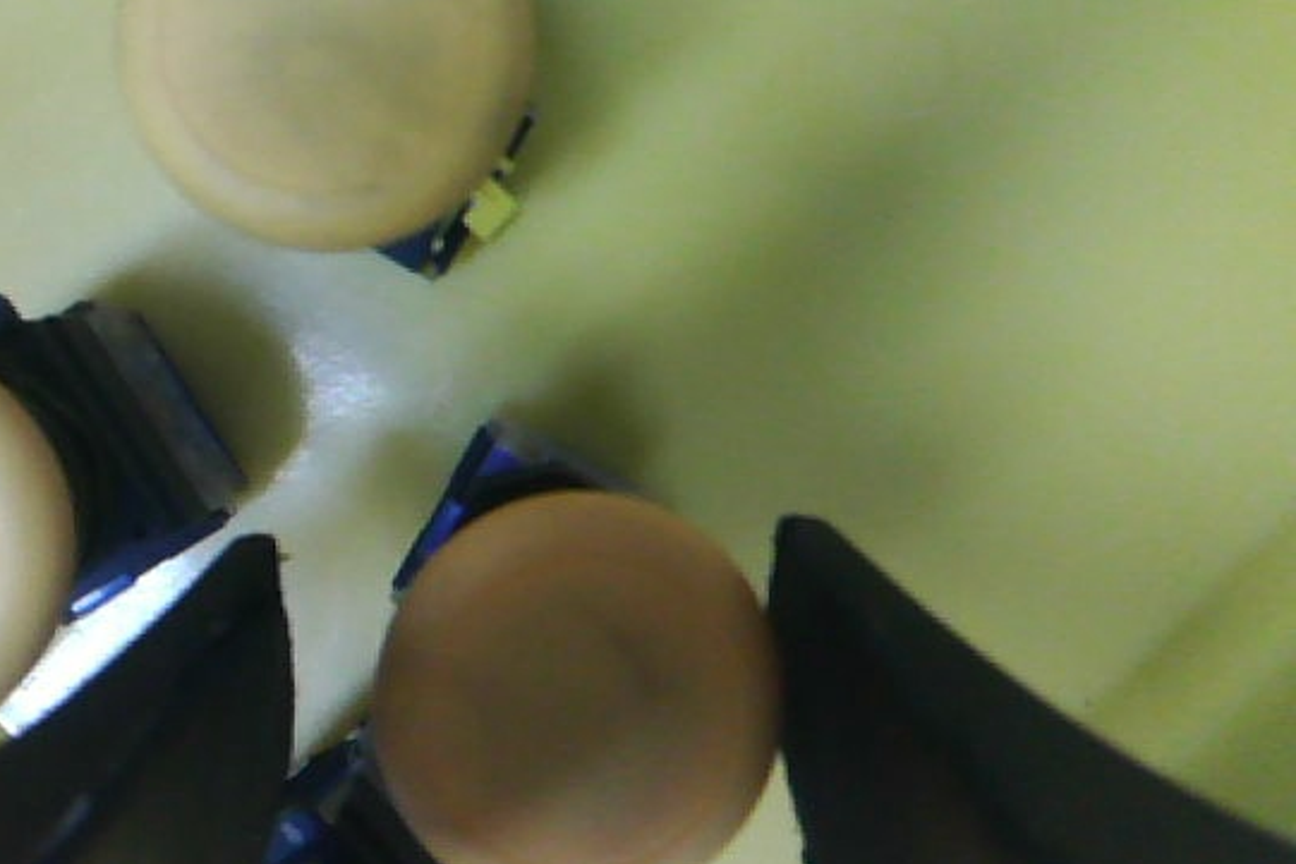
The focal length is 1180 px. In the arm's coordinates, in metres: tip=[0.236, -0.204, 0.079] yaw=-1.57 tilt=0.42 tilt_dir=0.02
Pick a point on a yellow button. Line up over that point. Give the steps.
Yellow button: at (329, 17)
Where the gripper would land: (552, 618)
Offset right in the picture ≈ -0.019 m
Offset up in the picture ≈ 0.057 m
Picture right, in the arm's axes = (cos(yaw), sin(yaw)) = (cos(-1.57), sin(-1.57)) = (0.001, -1.000)
Picture up, in the arm's axes = (-sin(yaw), cos(yaw)) = (1.000, 0.001)
Move = offset right × picture right + offset up × picture up = -0.019 × (0.001, -1.000) + 0.057 × (1.000, 0.001) = (0.057, 0.019) m
Target = tip + move = (0.236, -0.204) + (0.057, 0.019) = (0.293, -0.185) m
Distance to move = √(0.057² + 0.019²) = 0.060 m
Lined up already (within 0.02 m)? 0.060 ≥ 0.02, so no
